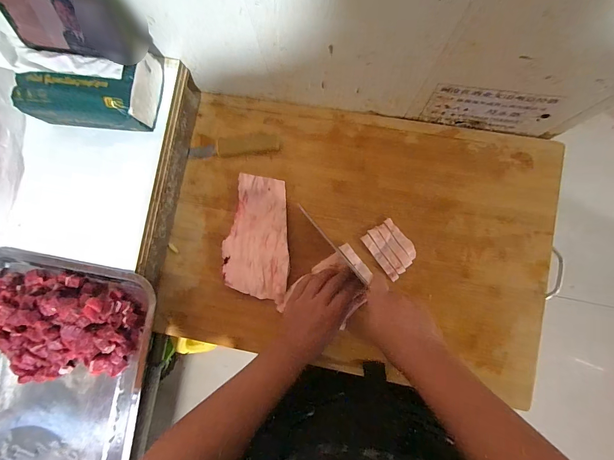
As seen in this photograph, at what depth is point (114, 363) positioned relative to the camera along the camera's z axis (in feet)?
1.37

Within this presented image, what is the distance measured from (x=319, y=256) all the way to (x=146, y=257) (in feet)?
0.79

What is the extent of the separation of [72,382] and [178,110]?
0.41 metres

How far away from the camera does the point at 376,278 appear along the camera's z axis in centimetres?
40.9

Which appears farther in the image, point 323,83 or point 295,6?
point 323,83

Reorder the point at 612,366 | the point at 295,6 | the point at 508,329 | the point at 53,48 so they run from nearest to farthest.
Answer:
the point at 295,6 → the point at 53,48 → the point at 508,329 → the point at 612,366

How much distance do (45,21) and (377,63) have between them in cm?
37.3

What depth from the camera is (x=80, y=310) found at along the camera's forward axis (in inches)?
15.48

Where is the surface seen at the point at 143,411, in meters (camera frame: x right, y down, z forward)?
(-0.333, 0.368, 0.655)

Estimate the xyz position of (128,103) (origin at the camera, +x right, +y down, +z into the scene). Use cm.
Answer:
(-20.7, -14.7, 37.4)

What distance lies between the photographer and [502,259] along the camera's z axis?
0.47m

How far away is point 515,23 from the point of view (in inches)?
11.13

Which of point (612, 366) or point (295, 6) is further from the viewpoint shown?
point (612, 366)

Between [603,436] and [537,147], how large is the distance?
1148 mm

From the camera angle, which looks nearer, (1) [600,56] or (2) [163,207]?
(1) [600,56]

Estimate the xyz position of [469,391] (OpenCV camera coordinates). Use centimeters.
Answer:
(15.8, 15.8, 31.4)

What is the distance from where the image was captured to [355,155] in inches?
19.76

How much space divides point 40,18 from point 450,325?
2.064 ft

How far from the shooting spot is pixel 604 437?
1038mm

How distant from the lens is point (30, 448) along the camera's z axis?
44.6cm

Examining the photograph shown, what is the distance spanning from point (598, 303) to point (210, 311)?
1370mm

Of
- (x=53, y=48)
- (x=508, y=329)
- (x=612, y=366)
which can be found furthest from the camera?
(x=612, y=366)

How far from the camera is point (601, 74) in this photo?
0.34 meters
